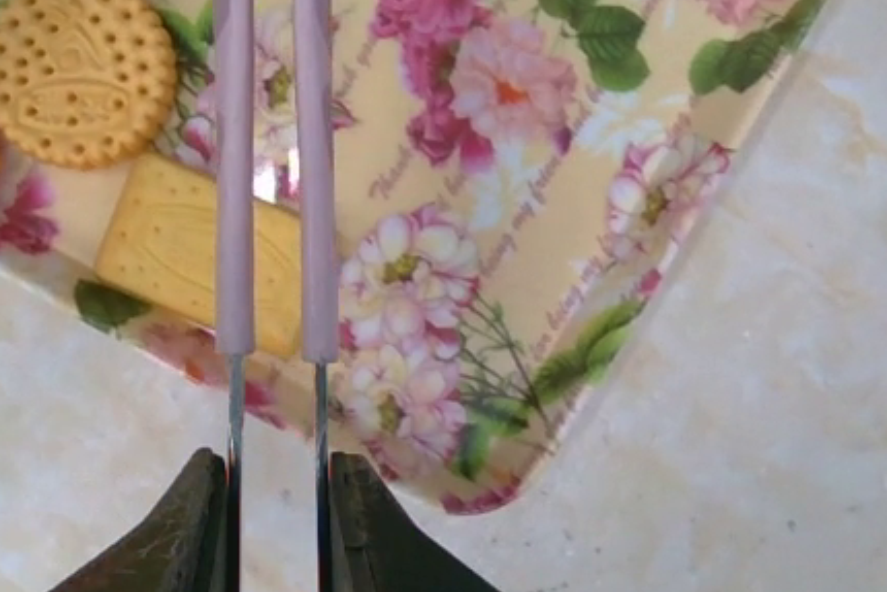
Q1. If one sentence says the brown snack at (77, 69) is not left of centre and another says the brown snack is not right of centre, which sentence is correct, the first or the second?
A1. The second

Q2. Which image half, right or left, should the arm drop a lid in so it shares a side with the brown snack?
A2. Left

